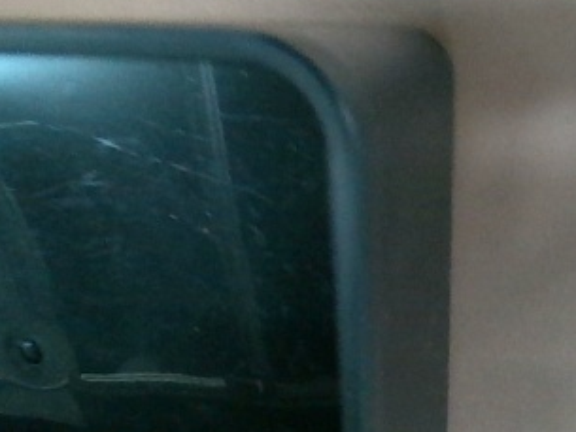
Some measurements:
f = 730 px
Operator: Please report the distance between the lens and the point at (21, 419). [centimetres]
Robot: That's 27.8 cm.
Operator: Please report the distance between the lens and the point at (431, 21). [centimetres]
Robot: That's 18.0 cm.
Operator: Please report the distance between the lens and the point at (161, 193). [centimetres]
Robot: That's 21.5 cm.
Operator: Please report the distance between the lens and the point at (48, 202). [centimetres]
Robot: That's 23.2 cm.
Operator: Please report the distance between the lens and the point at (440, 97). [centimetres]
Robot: That's 16.7 cm.
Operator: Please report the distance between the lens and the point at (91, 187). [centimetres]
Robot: That's 22.3 cm.
